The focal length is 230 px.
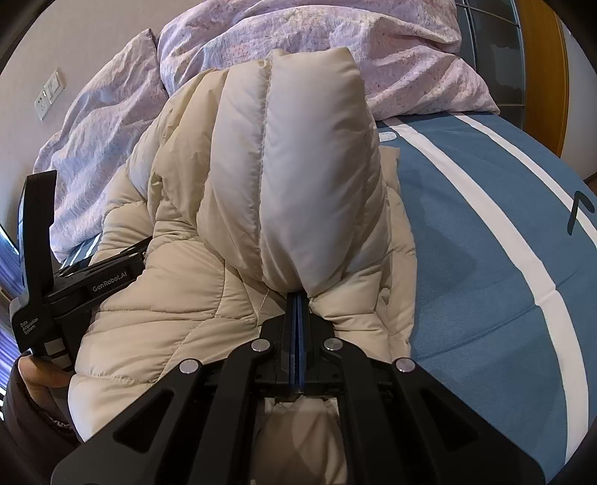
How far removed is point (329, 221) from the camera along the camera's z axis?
8.0 cm

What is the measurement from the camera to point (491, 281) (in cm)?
10.7

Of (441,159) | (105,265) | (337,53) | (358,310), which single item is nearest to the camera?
(337,53)

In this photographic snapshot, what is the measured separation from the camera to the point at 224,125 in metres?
0.084

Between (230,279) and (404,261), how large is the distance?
0.097 meters

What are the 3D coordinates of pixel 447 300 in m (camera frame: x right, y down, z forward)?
(0.089, 0.035, 0.113)

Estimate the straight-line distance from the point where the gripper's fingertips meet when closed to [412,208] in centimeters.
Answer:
11.9

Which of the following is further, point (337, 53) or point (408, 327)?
point (408, 327)

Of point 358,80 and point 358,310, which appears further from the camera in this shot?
point 358,310

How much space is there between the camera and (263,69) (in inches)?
2.84

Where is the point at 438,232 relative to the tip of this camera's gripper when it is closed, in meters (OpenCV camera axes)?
(0.103, -0.044, 0.017)

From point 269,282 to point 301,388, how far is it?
0.168ft

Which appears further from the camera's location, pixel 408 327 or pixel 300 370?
pixel 408 327

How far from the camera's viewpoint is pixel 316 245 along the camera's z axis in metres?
0.085

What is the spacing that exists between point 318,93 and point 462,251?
13.6 cm

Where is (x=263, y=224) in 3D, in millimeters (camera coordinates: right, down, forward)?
(-13, -7, 87)

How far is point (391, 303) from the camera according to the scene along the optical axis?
4.30 inches

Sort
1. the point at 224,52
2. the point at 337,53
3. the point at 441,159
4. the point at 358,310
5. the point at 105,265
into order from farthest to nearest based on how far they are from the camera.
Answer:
1. the point at 224,52
2. the point at 441,159
3. the point at 105,265
4. the point at 358,310
5. the point at 337,53

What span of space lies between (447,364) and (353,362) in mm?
70

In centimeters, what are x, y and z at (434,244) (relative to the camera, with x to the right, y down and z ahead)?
(9.6, 0.2, 14.1)

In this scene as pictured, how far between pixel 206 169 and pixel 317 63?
0.245 feet

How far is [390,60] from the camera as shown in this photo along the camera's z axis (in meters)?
0.225

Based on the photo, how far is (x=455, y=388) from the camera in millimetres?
79

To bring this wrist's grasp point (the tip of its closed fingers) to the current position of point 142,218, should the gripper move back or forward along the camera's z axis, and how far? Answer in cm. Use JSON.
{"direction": "forward", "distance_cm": 4.7}

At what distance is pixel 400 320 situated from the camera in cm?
10.4

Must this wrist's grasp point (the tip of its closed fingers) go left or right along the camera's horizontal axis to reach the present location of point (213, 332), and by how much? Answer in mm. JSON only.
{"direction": "left", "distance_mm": 41}

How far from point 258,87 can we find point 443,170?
0.197 m
